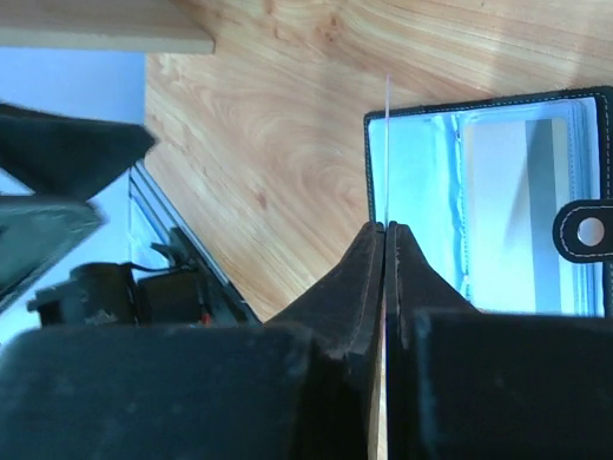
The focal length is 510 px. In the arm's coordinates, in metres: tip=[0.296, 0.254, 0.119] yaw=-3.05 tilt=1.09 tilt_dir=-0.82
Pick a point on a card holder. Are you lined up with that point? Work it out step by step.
Card holder: pixel (501, 176)
Spot straight below the gripper: (547, 201)
Offset right in the picture ≈ -0.023 m
Offset up in the picture ≈ 0.009 m
Picture right, in the arm's axes = (cos(yaw), sin(yaw)) = (cos(-3.05), sin(-3.05)) = (-0.996, -0.091)
Picture up, in the arm's axes = (-sin(yaw), cos(yaw)) = (0.091, -0.996)
Move = offset right × picture right + offset up × picture up = -0.023 × (-0.996, -0.091) + 0.009 × (0.091, -0.996) = (0.024, -0.007) m
Goal = tip + move = (0.296, 0.254) + (0.024, -0.007) = (0.320, 0.247) m
Distance to move = √(0.024² + (-0.007)²) = 0.025 m
Lined up (within 0.02 m)? 0.025 ≥ 0.02, so no
